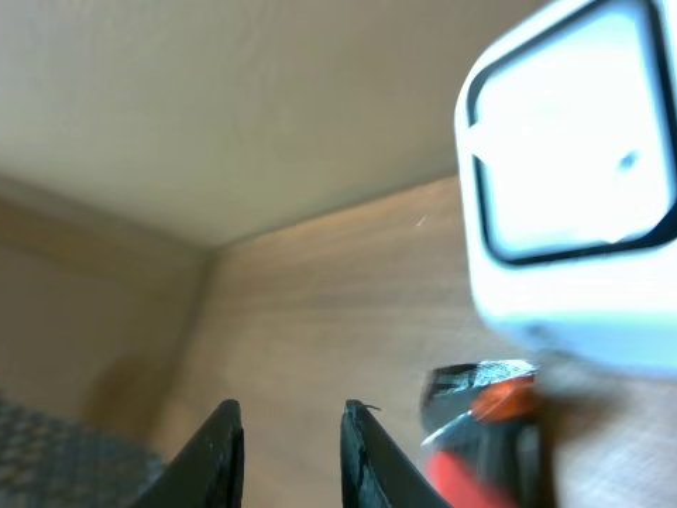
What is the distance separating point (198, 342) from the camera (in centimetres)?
70.4

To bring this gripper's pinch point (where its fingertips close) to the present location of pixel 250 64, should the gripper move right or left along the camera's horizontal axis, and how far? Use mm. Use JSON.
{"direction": "left", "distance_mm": 48}

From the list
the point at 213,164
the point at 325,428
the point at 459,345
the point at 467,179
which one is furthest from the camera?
the point at 213,164

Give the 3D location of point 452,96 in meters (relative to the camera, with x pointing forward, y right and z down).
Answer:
(0.278, 0.066, -0.093)

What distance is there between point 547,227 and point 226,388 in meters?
0.46

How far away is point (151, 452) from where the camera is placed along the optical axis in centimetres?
56.9

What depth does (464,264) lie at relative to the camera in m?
0.29

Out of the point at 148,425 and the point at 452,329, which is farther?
the point at 148,425

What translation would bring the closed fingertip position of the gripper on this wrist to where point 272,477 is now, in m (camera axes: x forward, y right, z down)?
(0.287, -0.046, 0.154)

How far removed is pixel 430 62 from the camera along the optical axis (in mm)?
255

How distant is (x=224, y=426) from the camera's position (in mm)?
76

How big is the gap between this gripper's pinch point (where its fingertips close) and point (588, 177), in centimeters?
12.2

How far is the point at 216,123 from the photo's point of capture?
38.3 cm

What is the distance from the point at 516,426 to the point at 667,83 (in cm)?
14.0

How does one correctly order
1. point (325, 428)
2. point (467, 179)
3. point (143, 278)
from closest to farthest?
1. point (467, 179)
2. point (325, 428)
3. point (143, 278)

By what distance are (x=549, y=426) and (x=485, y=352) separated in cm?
5.0

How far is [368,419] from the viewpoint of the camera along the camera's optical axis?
3.22 inches

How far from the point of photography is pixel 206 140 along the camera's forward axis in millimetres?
421

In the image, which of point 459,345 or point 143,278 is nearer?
point 459,345

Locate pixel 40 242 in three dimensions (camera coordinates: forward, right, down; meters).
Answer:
(0.757, -0.528, -0.021)

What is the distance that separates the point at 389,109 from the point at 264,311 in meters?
0.30

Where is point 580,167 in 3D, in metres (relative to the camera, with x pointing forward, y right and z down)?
(0.156, 0.078, -0.028)

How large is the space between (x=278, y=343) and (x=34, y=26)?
341mm

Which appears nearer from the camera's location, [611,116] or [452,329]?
[611,116]

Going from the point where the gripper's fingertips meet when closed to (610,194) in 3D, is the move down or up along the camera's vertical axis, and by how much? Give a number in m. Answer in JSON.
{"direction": "up", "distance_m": 0.053}

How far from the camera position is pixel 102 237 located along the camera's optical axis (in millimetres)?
808

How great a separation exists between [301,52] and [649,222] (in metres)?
0.21
